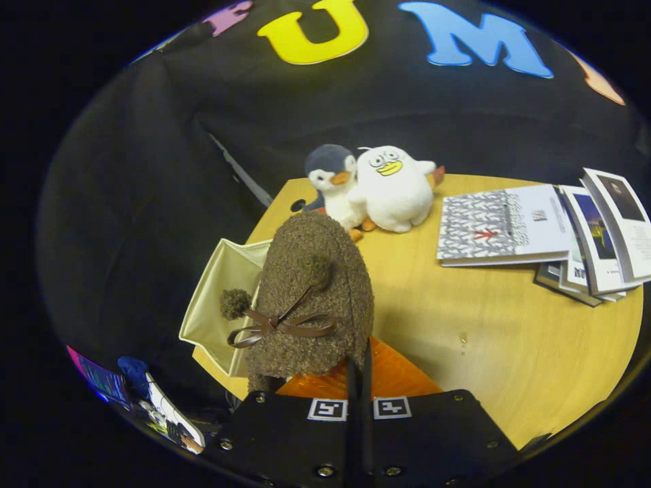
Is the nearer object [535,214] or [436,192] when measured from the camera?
[535,214]

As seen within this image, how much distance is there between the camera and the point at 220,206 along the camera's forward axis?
0.98 m

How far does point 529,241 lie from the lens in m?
0.25

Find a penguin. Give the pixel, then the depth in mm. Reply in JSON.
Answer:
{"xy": [333, 179], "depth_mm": 400}

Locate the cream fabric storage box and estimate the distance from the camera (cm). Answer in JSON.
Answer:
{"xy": [212, 305], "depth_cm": 44.0}

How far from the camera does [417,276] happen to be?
0.40 meters

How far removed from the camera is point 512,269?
0.30 m

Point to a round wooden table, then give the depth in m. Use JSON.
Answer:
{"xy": [496, 339], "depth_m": 0.256}

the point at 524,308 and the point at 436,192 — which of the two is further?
the point at 436,192

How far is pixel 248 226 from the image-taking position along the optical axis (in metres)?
1.13

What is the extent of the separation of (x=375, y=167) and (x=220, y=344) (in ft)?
1.86

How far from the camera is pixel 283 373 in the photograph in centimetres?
9.6

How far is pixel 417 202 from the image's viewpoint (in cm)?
40.0

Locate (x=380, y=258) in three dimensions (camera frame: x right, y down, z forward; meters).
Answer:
(0.116, 0.036, 0.465)

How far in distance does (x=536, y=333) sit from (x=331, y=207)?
491mm

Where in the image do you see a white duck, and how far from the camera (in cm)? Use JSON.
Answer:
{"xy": [393, 190], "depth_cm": 39.3}

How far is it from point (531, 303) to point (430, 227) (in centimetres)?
28.6

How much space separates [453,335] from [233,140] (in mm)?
1066

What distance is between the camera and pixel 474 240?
12.90 inches

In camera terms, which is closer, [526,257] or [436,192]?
[526,257]

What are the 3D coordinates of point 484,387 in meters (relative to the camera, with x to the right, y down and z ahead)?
(0.246, 0.270, 0.215)

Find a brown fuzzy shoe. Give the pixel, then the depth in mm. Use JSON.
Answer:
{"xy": [312, 297], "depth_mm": 122}
